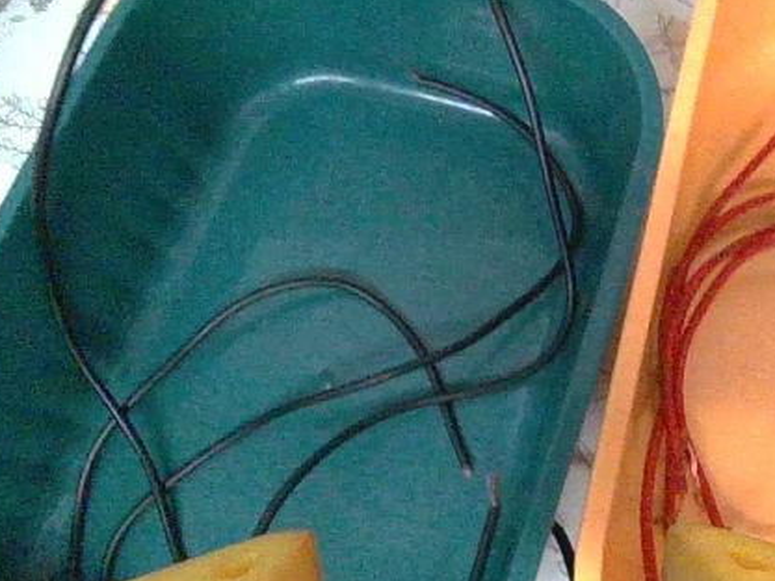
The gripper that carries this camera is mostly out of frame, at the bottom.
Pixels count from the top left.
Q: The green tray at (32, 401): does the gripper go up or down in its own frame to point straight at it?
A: down
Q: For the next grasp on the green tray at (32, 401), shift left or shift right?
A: left
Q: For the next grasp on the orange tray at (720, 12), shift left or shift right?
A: right
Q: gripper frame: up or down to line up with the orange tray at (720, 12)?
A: up
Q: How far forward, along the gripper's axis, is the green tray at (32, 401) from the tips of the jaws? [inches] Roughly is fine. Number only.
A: 4
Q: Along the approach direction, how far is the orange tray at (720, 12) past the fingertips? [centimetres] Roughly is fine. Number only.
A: 15
